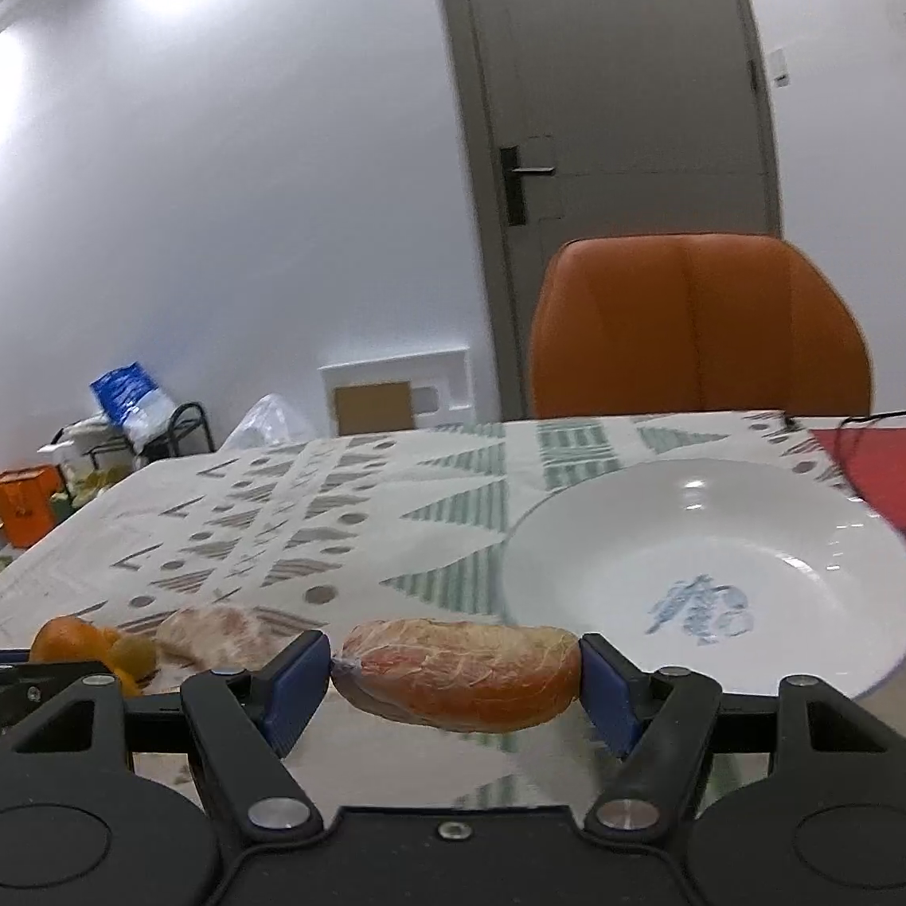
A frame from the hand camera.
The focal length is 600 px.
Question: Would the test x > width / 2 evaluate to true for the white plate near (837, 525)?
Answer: Yes

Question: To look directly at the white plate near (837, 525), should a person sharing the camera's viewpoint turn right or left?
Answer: Right

